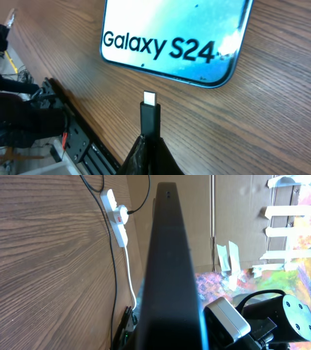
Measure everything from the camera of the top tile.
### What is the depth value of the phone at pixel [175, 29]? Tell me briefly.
Looking through the camera, the phone at pixel [175, 29] is about 6.9 cm away.

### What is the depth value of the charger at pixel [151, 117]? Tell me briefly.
Looking through the camera, the charger at pixel [151, 117] is about 8.4 cm away.

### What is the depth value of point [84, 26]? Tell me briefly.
Looking through the camera, point [84, 26] is about 40.0 cm away.

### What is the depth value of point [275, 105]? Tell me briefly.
Looking through the camera, point [275, 105] is about 19.8 cm away.

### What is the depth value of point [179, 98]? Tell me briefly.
Looking through the camera, point [179, 98] is about 26.0 cm away.

